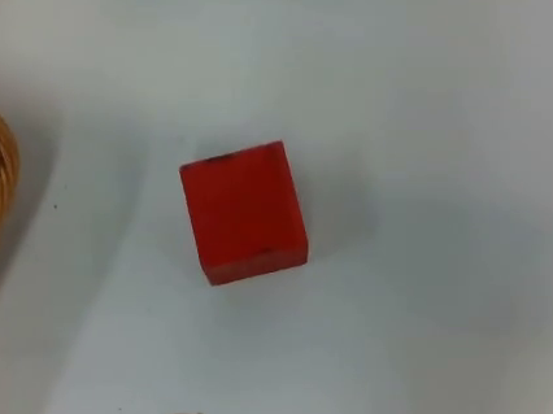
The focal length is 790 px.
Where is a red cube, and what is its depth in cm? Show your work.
Pixel: (244, 210)
Edges: (230, 153), (259, 274)
Span in pixels = sqrt((259 - 230)^2 + (274 - 153)^2) = 124 px
Real span: about 5.9 cm
Distance = focal length * real span / span in pixels = 790 * 5.9 / 124 = 37.6 cm
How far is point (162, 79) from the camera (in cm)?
42.0
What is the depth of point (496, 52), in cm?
40.9
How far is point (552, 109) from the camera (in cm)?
39.9
